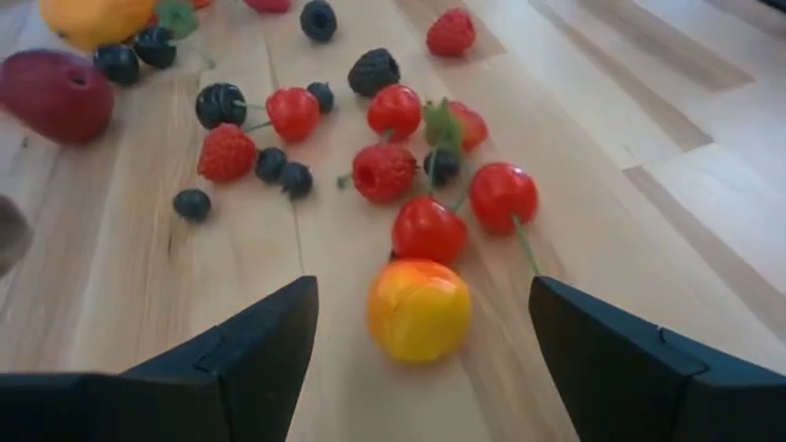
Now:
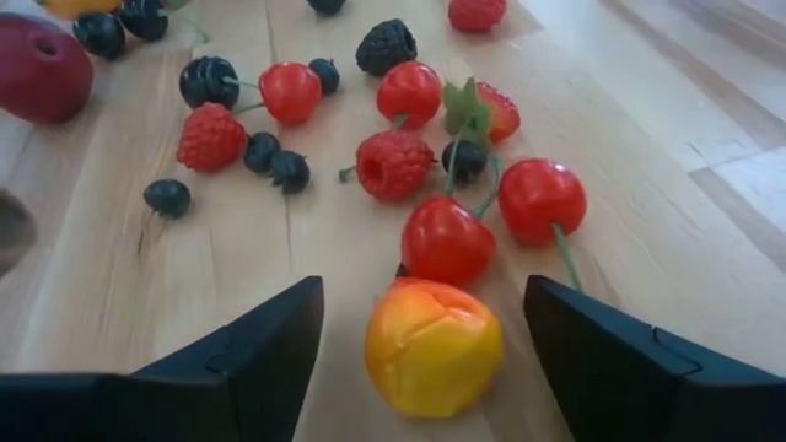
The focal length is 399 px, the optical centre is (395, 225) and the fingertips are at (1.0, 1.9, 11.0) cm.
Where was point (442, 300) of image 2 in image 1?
[425, 272]
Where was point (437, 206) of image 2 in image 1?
[420, 204]
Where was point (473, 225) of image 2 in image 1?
[449, 217]
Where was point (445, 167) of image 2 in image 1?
[426, 172]
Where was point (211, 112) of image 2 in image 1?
[227, 131]
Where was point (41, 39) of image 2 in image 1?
[73, 72]
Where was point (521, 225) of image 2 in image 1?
[488, 216]
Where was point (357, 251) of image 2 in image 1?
[355, 243]
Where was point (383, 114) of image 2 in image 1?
[373, 130]
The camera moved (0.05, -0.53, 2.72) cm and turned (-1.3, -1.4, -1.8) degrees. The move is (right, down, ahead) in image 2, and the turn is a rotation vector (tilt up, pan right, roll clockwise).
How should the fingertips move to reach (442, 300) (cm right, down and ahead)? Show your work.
Same point in image 1: (425, 272)
Lens distortion: small
With the camera's turn undone = (425, 272) rotated by (1.3, 1.4, 1.8) degrees = (433, 264)
Shift in y = 264 - 300 = -36 px
Pixels from centre = 264 - 225 = 39 px
Depth = (focal length × move down - pixels from centre × move ahead) / shift = (399 × (-0.53) - 39 × 2.72) / (-36) = (-211.47 - 106.08) / (-36) = -317.55 / (-36) = 8.8 cm
Right of the camera = (x - centre x) × depth / focal length = (442 - 395) × 8.8 / 399 = 1.0 cm
Down from the camera = (y - centre y) × depth / focal length = (300 - 225) × 8.8 / 399 = 1.7 cm
From the fingertips = (right, down, depth) - fingertips = (1.0, 1.7, 8.8) - (1.0, 1.9, 11.0) = (0.0, -0.2, -2.2) cm
Would closing now pinch that exact spot? yes
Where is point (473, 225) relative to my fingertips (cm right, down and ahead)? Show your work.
Same point in image 1: (449, 217)
Lens distortion: small
With the camera's turn undone = (449, 217) rotated by (1.3, 1.4, 1.8) degrees = (459, 210)
Shift in y = 210 - 225 = -15 px
Pixels from centre = 210 - 225 = -15 px
Depth = (focal length × move down - pixels from centre × move ahead) / shift = (399 × (-0.53) - (-15) × 2.72) / (-15) = (-211.47 - (-40.8)) / (-15) = -170.67 / (-15) = 11.4 cm
Right of the camera = (x - centre x) × depth / focal length = (473 - 395) × 11.4 / 399 = 2.2 cm
Down from the camera = (y - centre y) × depth / focal length = (225 - 225) × 11.4 / 399 = 0.0 cm
From the fingertips = (right, down, depth) - fingertips = (2.2, 0.0, 11.4) - (1.0, 1.9, 11.0) = (1.2, -1.9, 0.4) cm
Would closing now pinch that exact spot? maybe
